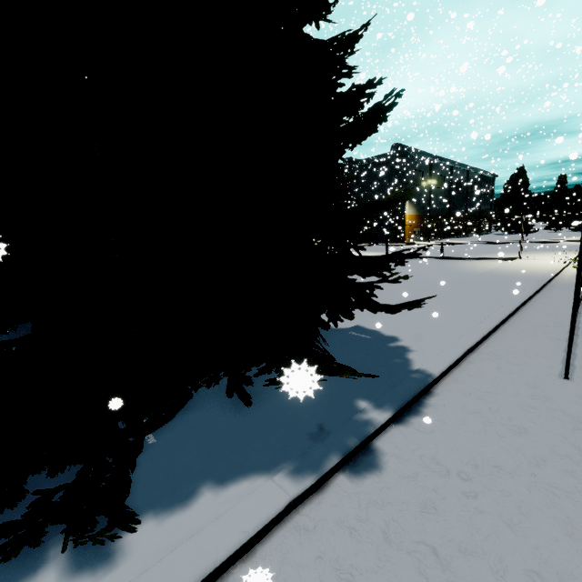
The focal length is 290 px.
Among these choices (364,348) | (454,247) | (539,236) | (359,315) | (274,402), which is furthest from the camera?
(539,236)

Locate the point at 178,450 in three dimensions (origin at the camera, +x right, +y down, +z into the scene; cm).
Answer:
(-143, 203, 370)

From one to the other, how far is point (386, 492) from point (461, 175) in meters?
78.9

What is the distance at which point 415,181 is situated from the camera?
52.5 m

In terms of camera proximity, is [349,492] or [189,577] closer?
[189,577]

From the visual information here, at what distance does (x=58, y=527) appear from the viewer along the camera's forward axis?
9.08 feet

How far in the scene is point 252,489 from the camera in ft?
10.1

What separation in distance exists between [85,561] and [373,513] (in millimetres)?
2575

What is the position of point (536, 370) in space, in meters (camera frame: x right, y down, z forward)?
(4.58, 1.48, 5.42)

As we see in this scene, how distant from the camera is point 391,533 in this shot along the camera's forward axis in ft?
8.75

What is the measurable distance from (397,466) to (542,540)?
1293 mm

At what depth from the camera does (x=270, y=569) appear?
2.45 m

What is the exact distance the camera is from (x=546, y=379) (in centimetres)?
508

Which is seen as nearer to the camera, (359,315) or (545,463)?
(545,463)

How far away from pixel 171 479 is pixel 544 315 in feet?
33.9

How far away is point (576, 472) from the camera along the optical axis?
10.4 feet

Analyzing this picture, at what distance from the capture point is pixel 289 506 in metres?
2.91

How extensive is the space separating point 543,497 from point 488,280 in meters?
12.7

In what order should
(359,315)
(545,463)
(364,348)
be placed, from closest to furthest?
(545,463), (364,348), (359,315)

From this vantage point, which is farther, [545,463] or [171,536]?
[545,463]

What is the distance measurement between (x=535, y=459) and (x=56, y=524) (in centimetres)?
501

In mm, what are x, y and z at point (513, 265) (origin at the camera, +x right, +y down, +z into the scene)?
(13538, -1578, 17719)

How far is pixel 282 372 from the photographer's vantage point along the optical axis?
354 cm
